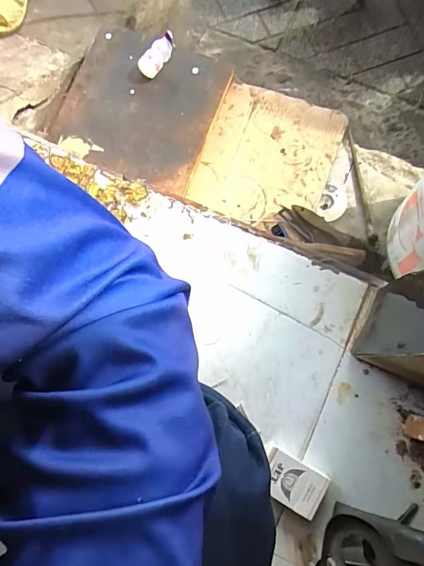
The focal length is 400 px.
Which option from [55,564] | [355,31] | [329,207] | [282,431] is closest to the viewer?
[55,564]

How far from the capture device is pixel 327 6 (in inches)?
43.18

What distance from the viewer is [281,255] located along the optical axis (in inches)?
24.12

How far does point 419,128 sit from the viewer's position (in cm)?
105.2

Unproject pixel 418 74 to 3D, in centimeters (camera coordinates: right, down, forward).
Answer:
(55.3, -56.0, 108.1)

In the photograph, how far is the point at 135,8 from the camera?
0.959m

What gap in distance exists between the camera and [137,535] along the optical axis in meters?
0.126

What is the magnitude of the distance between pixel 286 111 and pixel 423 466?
654mm

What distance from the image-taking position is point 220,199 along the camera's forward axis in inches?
30.64

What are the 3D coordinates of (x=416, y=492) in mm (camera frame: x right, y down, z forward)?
(280, 286, 552)

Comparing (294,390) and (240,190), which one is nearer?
(294,390)

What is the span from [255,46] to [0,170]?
47.18 inches

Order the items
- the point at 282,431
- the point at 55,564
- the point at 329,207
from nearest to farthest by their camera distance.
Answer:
the point at 55,564 → the point at 282,431 → the point at 329,207

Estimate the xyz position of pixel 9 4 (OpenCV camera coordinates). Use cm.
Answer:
(-43.1, -59.4, 86.0)

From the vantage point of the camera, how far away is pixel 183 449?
149 millimetres

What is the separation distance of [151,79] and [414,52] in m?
0.770

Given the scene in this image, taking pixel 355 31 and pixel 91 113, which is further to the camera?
pixel 355 31

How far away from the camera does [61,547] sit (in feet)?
0.405

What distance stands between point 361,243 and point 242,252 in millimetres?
253

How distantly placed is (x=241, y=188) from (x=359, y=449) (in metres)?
0.496

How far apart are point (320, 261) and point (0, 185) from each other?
53.5cm

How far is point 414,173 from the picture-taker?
0.800 meters

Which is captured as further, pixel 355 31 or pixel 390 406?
pixel 355 31
